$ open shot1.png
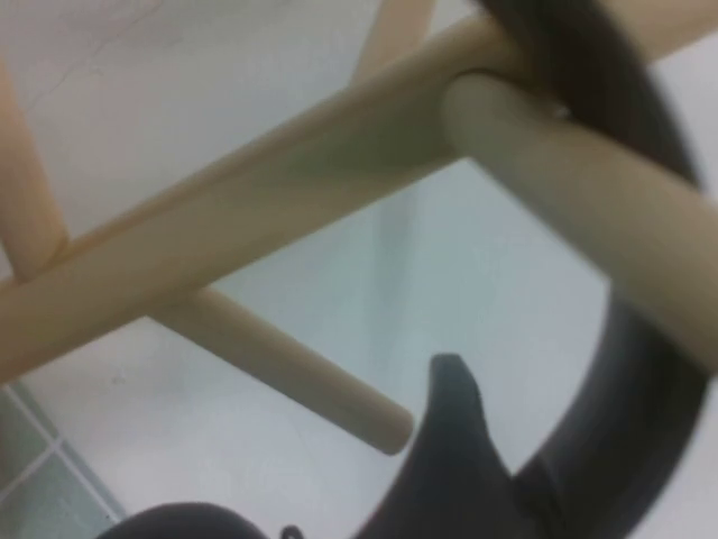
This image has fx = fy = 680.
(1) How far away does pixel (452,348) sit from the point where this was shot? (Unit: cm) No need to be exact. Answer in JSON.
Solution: {"result_cm": 30}
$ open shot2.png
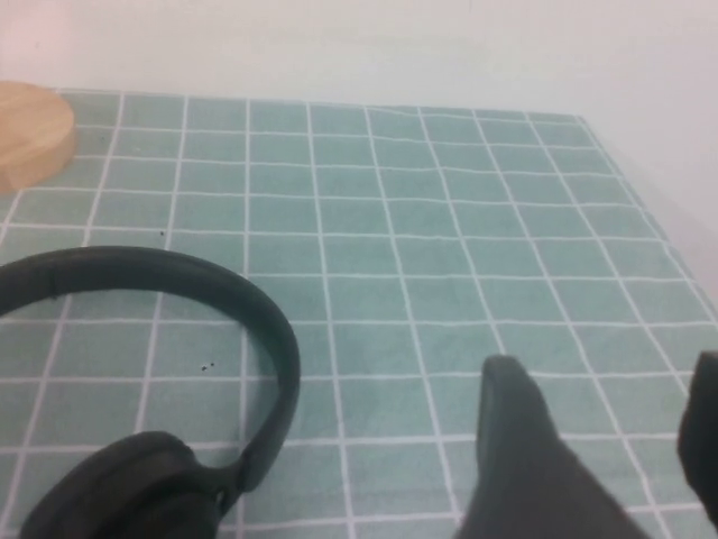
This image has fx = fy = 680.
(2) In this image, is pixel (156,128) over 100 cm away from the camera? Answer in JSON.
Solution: {"result": false}
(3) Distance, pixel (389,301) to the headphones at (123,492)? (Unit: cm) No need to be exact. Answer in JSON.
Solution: {"result_cm": 22}
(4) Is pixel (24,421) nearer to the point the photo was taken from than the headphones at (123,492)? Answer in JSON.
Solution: {"result": false}
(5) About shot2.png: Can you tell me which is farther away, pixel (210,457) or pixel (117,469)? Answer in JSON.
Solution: {"result": "pixel (210,457)"}
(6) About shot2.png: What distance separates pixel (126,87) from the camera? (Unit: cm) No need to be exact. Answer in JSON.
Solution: {"result_cm": 58}
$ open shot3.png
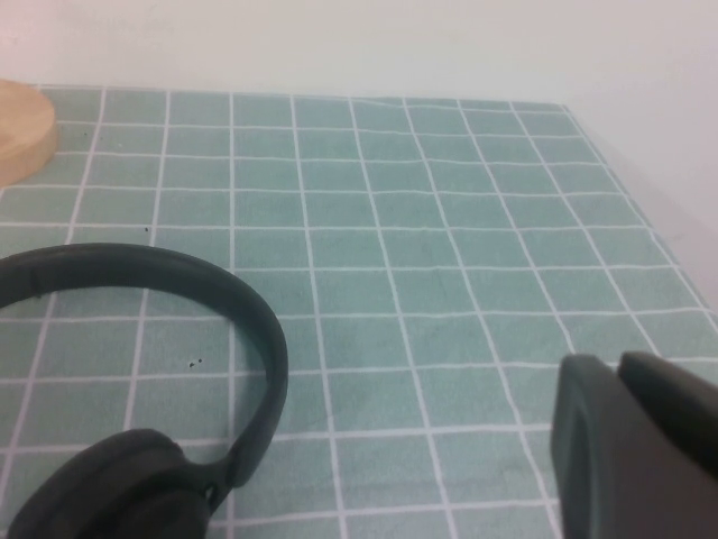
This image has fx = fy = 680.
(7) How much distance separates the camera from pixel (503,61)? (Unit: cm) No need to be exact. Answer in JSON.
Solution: {"result_cm": 61}
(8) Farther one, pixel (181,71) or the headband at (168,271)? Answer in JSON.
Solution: {"result": "pixel (181,71)"}
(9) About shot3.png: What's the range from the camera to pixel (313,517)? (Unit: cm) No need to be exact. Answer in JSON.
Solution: {"result_cm": 31}
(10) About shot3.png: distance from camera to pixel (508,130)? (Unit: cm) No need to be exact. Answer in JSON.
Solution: {"result_cm": 60}
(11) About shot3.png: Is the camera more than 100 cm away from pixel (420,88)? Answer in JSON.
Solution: {"result": false}
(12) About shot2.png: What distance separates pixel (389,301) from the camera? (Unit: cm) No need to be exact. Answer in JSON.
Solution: {"result_cm": 42}
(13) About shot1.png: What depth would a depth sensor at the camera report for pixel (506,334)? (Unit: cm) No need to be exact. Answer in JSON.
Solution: {"result_cm": 30}
